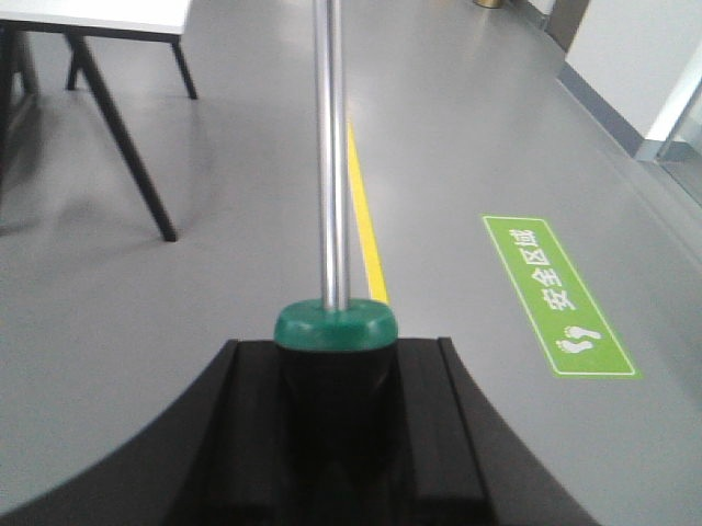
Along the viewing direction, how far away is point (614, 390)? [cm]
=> 152.8 centimeters
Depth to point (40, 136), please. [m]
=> 2.089 meters
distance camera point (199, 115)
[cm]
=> 238.1 centimeters
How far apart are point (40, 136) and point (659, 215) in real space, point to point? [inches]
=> 99.7 inches
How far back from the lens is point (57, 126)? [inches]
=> 85.1 inches
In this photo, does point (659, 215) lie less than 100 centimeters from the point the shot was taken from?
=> no
